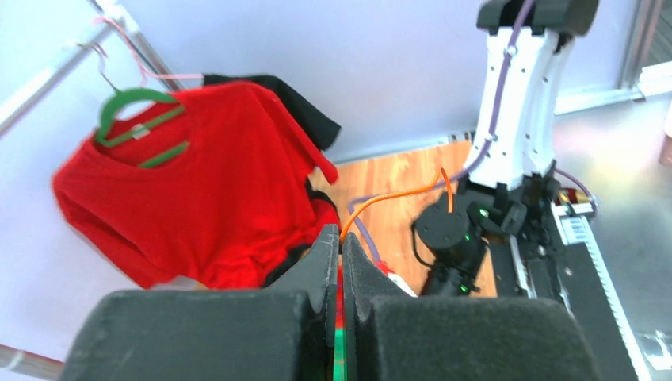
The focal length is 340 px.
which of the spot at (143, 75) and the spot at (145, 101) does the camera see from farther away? spot at (143, 75)
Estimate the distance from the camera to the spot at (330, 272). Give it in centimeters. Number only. 9.5
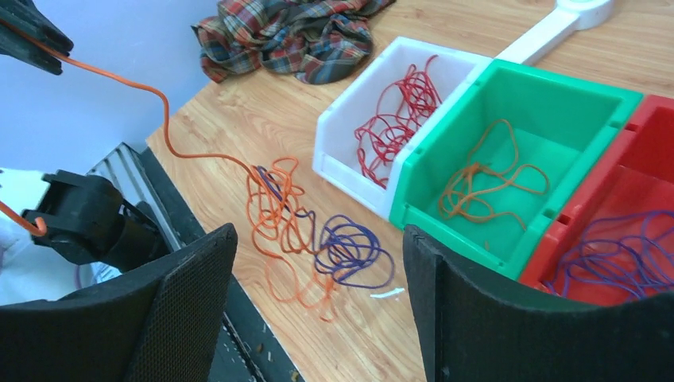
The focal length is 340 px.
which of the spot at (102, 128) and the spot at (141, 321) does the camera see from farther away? spot at (102, 128)
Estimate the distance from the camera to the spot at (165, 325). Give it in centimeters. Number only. 8.6
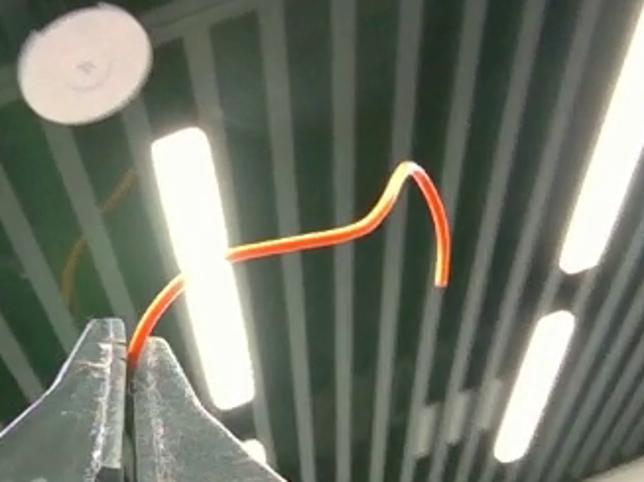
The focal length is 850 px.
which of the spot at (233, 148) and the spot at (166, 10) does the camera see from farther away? spot at (233, 148)
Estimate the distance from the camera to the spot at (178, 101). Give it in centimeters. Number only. 171.3
